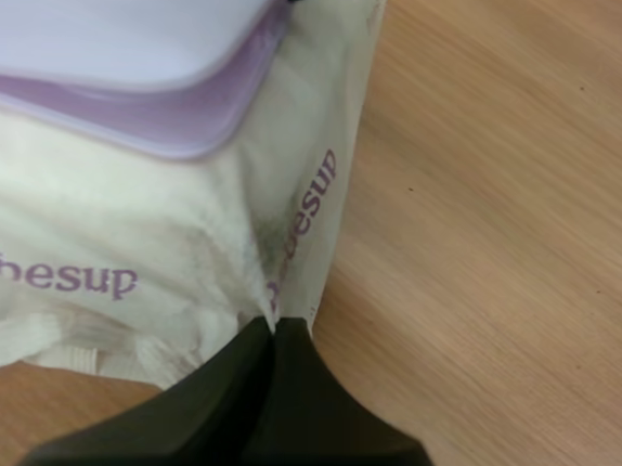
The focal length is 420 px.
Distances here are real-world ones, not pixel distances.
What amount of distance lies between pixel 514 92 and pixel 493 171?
67mm

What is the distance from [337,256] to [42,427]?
11.8 cm

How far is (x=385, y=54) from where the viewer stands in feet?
0.782

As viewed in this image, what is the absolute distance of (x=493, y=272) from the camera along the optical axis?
0.633 feet

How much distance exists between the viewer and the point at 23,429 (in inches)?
5.31

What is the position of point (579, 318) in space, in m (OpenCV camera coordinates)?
(0.126, 0.040, 0.192)

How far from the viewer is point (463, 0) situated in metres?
0.280

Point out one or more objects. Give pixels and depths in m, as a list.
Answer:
- pack (135, 216): 0.116 m

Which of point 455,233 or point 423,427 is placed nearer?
point 423,427

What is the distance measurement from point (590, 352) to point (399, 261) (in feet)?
0.318

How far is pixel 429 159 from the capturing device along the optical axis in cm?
21.2

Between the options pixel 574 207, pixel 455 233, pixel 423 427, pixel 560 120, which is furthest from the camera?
pixel 560 120

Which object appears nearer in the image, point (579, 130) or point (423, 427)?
point (423, 427)

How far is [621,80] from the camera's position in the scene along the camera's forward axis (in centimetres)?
28.2

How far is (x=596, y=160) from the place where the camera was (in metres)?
0.240

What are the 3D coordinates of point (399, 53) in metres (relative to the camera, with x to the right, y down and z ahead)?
(0.052, -0.105, 0.242)

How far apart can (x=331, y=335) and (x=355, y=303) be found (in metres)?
0.017

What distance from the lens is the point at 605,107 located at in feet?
0.867
